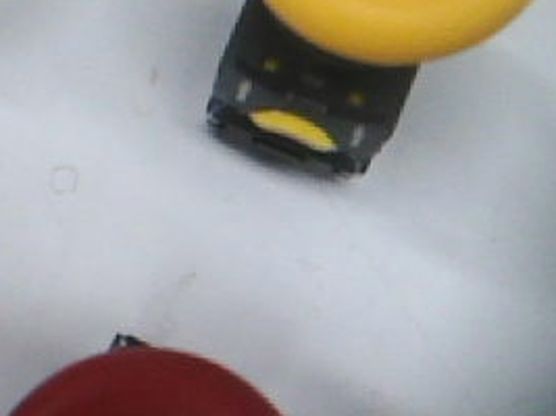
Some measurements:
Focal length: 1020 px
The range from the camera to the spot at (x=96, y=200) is 0.19 m.
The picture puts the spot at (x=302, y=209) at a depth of 0.19 m.
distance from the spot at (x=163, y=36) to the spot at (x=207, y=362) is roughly 0.09 m
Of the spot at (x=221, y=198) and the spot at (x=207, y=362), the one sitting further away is the spot at (x=221, y=198).
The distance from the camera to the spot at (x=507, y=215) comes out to 0.19 m.
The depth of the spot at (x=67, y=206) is 0.19 m.
